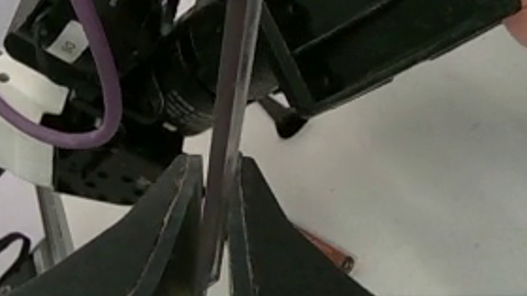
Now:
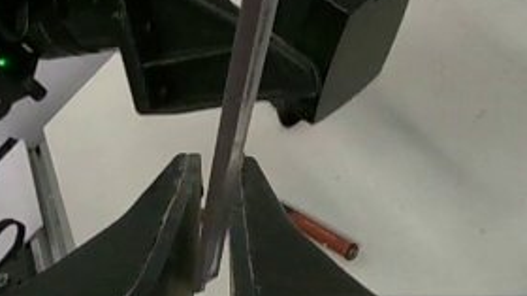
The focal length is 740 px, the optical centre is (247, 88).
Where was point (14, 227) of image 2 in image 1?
[19, 241]
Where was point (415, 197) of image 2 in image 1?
[410, 209]
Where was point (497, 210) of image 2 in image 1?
[492, 223]
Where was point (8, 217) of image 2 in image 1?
[13, 231]
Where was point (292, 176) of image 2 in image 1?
[291, 188]
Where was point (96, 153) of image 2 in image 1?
hidden
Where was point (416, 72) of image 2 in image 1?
[413, 83]
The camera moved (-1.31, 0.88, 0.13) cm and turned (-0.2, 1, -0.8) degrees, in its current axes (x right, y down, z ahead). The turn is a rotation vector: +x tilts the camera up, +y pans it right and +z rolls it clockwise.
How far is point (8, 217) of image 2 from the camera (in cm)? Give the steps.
In image 1: (13, 231)
Lens distortion: small
With the camera's turn undone = (13, 231) rotated by (0.2, -1, 0.8) degrees = (-3, 226)
Shift in x = -3 - 8 = -11 px
Pixels from centre = -3 - 247 = -250 px
Depth = (focal length * move right - pixels from centre * move ahead) / shift = (740 * (-1.31) - (-250) * 0.13) / (-11) = (-969.4 - (-32.5)) / (-11) = -936.9 / (-11) = 85.2 cm
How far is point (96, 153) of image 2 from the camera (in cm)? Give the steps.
In image 1: hidden, so can't triangulate
Depth by eye ≈ 81.5 cm
